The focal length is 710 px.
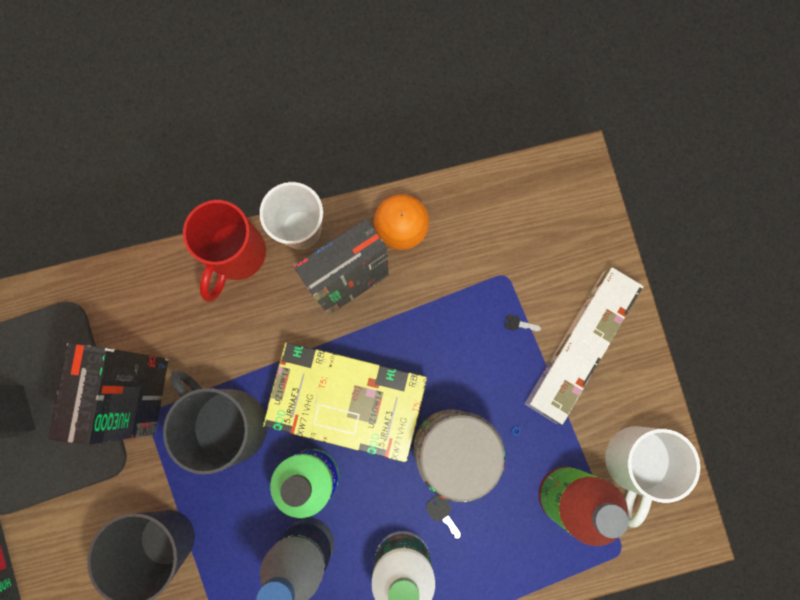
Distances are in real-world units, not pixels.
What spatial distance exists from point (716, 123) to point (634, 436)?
1101 millimetres

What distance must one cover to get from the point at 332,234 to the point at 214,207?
0.151 metres

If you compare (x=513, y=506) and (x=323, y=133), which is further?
(x=323, y=133)

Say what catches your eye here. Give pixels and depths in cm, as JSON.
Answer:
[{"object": "jar", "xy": [459, 455], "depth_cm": 69.1}, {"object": "box", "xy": [345, 402], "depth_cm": 78.4}]

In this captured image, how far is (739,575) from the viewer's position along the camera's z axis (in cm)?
147.2

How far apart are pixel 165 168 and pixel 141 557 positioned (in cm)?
100.9

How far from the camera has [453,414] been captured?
714 mm

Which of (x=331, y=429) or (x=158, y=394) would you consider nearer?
(x=331, y=429)

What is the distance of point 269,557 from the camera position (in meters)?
0.676

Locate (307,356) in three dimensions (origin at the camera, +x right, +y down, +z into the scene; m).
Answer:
(-0.104, 0.063, 0.791)

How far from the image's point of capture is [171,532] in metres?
0.723

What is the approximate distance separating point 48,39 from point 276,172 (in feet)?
2.038

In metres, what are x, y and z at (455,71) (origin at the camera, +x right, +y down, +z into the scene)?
(0.128, -0.525, 1.623)

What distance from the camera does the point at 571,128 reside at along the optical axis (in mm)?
1605

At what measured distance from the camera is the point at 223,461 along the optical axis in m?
0.830

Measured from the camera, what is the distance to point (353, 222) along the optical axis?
875 millimetres

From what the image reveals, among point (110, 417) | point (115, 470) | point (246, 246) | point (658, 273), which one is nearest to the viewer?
point (110, 417)

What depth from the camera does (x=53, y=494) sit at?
81.9 centimetres
